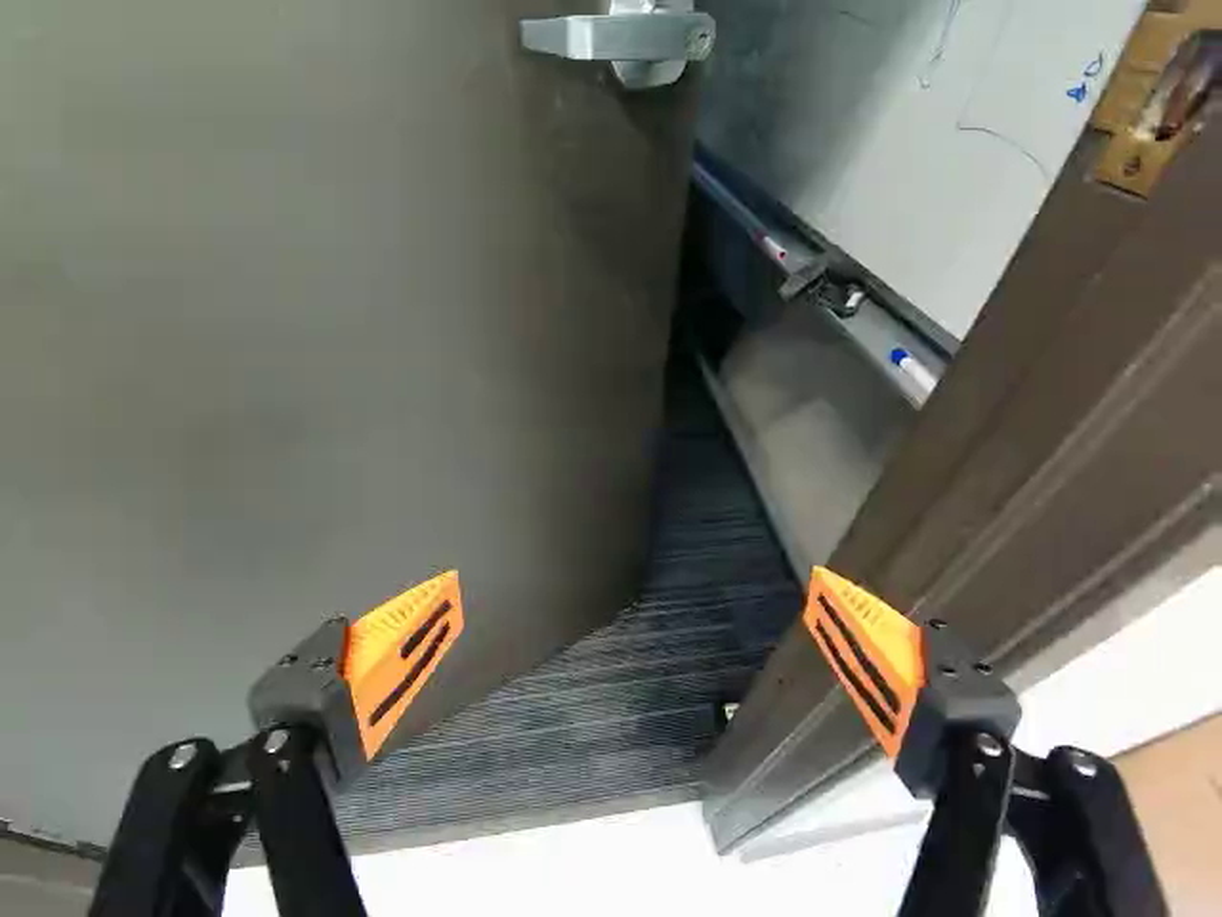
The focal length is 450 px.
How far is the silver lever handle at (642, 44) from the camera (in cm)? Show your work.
Real size ≈ 14.1 cm
Opposite edges: (524, 44), (713, 44)
Size in the image = 713 − 524 = 189 px
Distance = focal length × real size ÷ size in the image = 450 × 14.1 ÷ 189 = 33.6 cm
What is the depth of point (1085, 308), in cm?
18.3
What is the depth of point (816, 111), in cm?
88.3
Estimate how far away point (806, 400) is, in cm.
123.7
